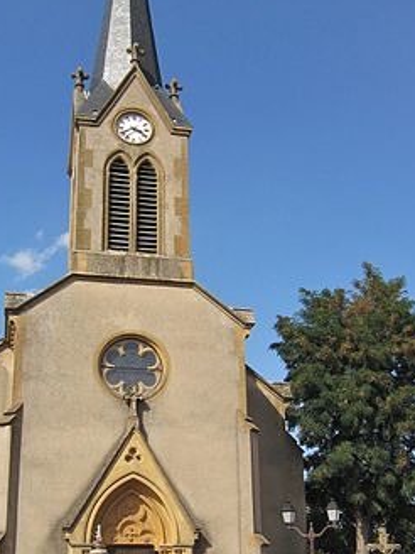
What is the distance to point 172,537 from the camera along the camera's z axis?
25137 mm

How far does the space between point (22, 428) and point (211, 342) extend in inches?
281

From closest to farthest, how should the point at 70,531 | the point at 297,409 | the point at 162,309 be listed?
the point at 70,531 → the point at 162,309 → the point at 297,409

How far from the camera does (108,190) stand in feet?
101

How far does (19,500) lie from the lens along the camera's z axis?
2466 cm

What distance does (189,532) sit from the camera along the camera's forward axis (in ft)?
82.6

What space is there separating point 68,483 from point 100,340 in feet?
16.2

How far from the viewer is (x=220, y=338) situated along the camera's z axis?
28959 mm

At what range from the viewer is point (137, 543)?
25388 mm

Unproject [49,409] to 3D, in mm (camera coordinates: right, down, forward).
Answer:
(-5014, 4208, 26161)

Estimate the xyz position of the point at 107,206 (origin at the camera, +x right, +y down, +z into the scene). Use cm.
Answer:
(-366, -253, 3051)

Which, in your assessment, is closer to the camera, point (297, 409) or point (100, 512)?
point (100, 512)

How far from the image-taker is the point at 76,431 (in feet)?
85.7

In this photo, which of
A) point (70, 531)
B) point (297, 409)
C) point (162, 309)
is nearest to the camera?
point (70, 531)

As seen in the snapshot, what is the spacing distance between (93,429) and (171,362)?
3.59 meters

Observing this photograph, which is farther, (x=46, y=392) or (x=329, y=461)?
(x=329, y=461)

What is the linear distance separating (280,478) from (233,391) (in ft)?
14.6

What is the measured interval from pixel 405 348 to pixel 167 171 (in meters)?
12.0

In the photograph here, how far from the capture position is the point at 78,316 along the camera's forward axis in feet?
91.5

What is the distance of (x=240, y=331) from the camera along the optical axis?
29.2 metres

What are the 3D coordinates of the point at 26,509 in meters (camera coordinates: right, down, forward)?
(-5.47, 6.99, 24.61)

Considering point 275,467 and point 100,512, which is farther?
point 275,467

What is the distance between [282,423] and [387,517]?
741 centimetres
